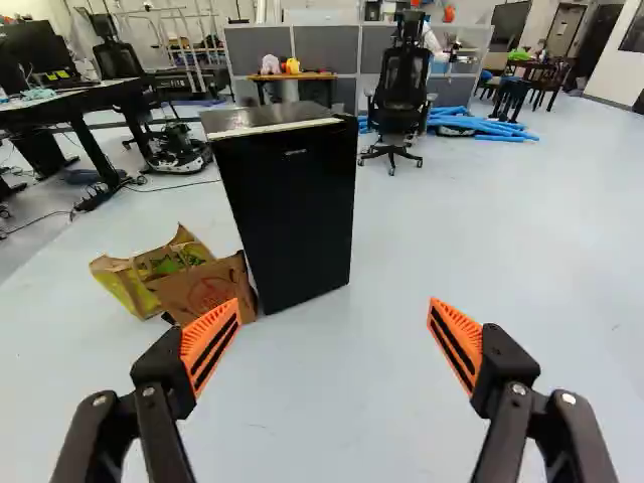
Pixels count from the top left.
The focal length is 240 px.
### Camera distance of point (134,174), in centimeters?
237.1 centimeters

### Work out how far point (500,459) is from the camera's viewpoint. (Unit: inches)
3.1 inches

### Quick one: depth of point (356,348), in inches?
39.3 inches

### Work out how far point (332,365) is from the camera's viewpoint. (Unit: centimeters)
94.6 centimeters

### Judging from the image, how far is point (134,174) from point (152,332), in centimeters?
210.0 centimeters

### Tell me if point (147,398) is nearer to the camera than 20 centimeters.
yes

